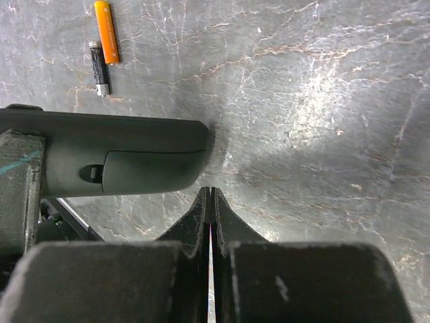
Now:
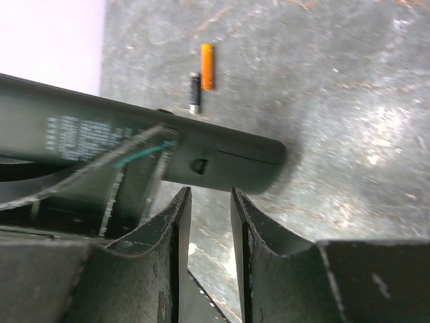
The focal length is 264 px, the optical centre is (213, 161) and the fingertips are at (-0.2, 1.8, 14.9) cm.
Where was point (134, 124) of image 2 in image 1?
out of view
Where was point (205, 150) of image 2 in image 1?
[94, 153]
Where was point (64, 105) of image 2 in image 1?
out of view
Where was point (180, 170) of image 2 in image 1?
[67, 184]
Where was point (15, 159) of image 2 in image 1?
out of view
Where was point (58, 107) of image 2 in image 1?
out of view
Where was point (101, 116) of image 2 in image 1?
out of view
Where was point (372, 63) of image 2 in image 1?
[302, 18]
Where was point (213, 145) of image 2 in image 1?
[105, 145]
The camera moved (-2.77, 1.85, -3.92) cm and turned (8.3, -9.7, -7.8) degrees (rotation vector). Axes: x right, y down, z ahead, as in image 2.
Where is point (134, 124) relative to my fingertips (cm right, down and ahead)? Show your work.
In image 1: out of view, so can't triangulate
Depth ≈ 14.5 cm
Right of the camera = (x - centre x) · depth / focal length = (134 - 213) · 14.5 / 264 = -4.3 cm
Down from the camera = (y - centre y) · depth / focal length = (124 - 161) · 14.5 / 264 = -2.0 cm
From the fingertips = (right, down, depth) - fingertips = (-4.3, -2.0, 14.5) - (-0.2, 1.8, 14.9) = (-4.1, -3.8, -0.4) cm
Between the fingers? no
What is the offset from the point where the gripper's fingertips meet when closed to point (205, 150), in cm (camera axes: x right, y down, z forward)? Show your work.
In image 1: (94, 153)
Lens distortion: small
Without the rotation = (94, 153) rotated by (-8.3, 9.7, 7.8) degrees = (144, 178)
Disparity in x = 144 - 205 = -61 px
Pixels from centre = 144 - 213 = -69 px
Depth = (focal length · move right - pixels from centre · move ahead) / disparity = (264 · (-2.77) - (-69) · (-3.92)) / (-61) = (-731.28 - 270.48) / (-61) = -1001.76 / (-61) = 16.4 cm
Right of the camera = (x - centre x) · depth / focal length = (205 - 213) · 16.4 / 264 = -0.5 cm
Down from the camera = (y - centre y) · depth / focal length = (150 - 161) · 16.4 / 264 = -0.7 cm
From the fingertips = (right, down, depth) - fingertips = (-0.5, -0.7, 16.4) - (-0.2, 1.8, 14.9) = (-0.3, -2.5, 1.5) cm
Between the fingers? no
